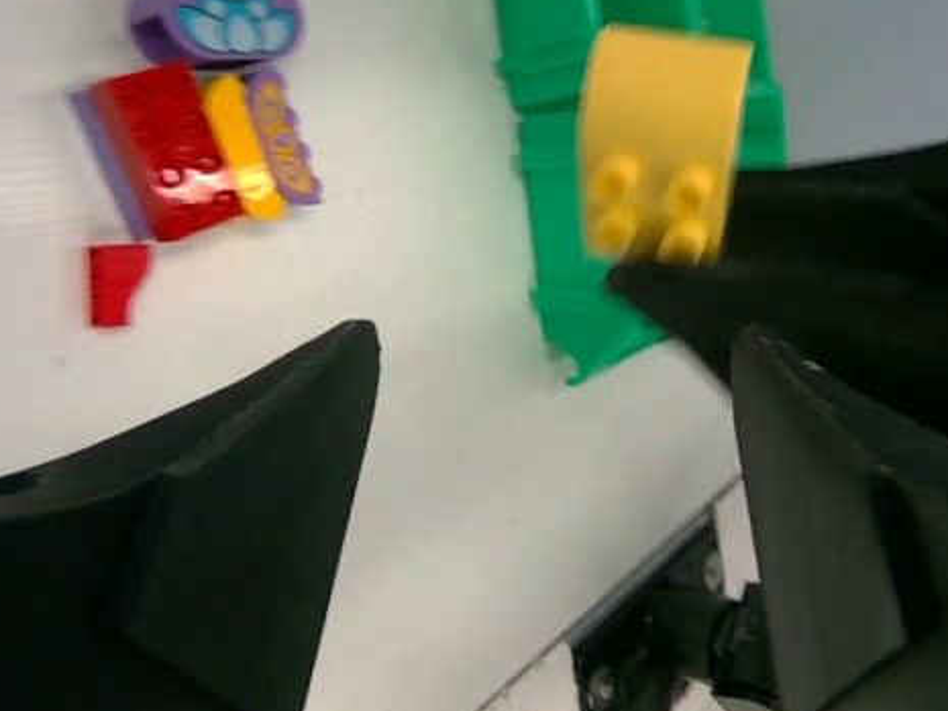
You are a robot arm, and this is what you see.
If a cursor that belongs on the yellow lego seen at column 661, row 88 sat on the small red lego seen at column 119, row 265 instead, which way would it be off, left or right?
left
After mirroring the image left-to-right, would the yellow lego seen at column 661, row 88 sit to the left or right of the small red lego seen at column 119, row 265?
left
Using a heat-style depth colormap where near is light and far is dark, would the small red lego seen at column 119, row 265 or the yellow lego seen at column 661, row 88 be the lighter patch? Answer the yellow lego seen at column 661, row 88 or the small red lego seen at column 119, row 265.
the yellow lego
